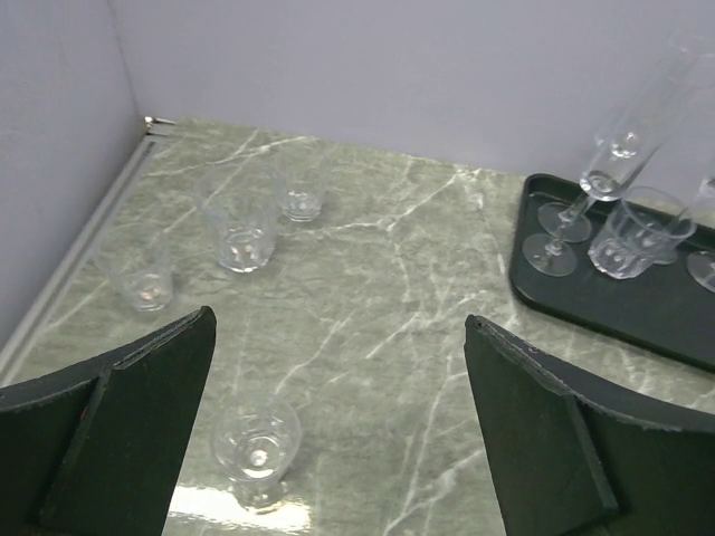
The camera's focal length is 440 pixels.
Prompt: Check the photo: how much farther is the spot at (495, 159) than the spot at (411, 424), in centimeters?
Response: 23.7

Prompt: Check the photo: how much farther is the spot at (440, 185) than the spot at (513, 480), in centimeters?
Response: 50.9

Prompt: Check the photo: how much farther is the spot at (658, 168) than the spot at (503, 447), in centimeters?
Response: 50.9

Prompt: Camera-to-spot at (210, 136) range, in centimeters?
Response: 61.3

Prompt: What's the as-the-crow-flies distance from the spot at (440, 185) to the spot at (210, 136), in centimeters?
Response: 33.1

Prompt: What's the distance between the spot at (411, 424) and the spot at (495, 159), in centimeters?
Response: 41.6

